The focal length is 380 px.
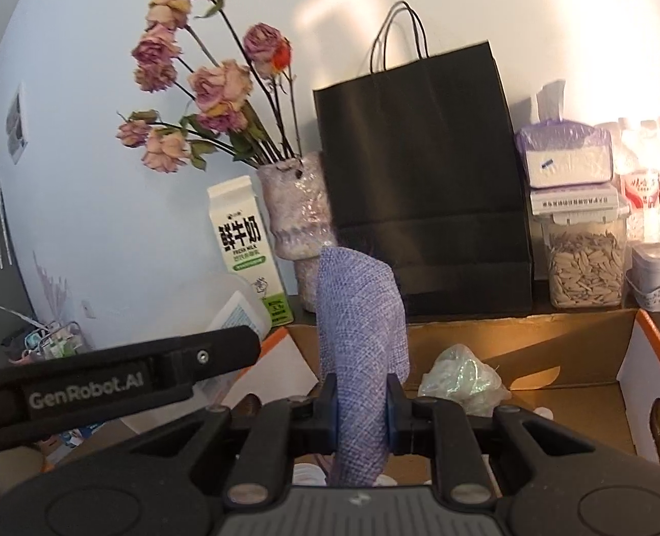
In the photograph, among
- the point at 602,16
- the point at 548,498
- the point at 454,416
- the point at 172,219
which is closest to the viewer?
the point at 548,498

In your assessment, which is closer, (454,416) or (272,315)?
(454,416)

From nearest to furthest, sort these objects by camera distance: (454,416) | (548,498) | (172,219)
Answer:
1. (548,498)
2. (454,416)
3. (172,219)

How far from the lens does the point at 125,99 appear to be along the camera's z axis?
0.855 metres

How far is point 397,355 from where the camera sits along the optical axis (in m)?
0.131

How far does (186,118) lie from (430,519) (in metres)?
0.630

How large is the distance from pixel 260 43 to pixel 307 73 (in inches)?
7.74

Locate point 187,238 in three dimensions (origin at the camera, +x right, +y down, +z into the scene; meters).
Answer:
(-0.345, -0.073, 0.877)

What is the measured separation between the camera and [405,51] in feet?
1.630

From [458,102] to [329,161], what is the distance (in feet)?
0.628

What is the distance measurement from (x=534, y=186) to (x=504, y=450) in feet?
1.173

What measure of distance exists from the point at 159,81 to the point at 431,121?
0.421 metres

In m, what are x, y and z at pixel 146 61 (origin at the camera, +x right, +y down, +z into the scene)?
(-0.254, -0.282, 0.418)

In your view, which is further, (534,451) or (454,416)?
(454,416)

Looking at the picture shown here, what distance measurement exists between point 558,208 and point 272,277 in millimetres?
402

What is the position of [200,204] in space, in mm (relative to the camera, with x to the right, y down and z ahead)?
(-292, -144, 816)

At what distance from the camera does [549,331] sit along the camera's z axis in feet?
0.854

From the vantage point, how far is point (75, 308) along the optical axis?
1.472 metres

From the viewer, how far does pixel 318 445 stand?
0.091m

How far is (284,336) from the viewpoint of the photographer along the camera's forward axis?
36.7 centimetres

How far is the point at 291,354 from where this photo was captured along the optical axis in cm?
36.8

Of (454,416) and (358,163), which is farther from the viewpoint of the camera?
(358,163)

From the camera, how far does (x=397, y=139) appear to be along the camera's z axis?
17.86 inches
